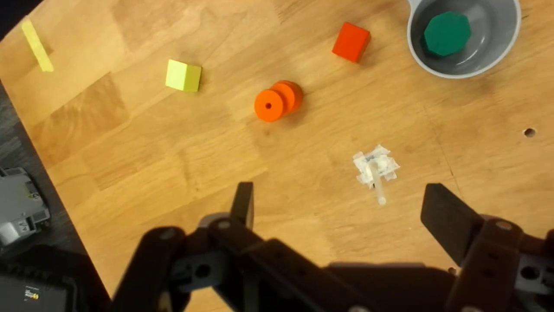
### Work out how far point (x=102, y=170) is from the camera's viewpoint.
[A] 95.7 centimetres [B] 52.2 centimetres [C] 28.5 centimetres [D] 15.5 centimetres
B

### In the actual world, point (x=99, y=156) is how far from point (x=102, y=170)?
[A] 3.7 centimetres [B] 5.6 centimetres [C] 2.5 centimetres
C

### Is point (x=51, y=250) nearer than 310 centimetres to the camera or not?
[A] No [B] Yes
B

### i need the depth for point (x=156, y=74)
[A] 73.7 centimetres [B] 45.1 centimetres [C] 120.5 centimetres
B

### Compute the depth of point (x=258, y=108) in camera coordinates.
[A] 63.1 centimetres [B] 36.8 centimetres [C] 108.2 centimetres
B

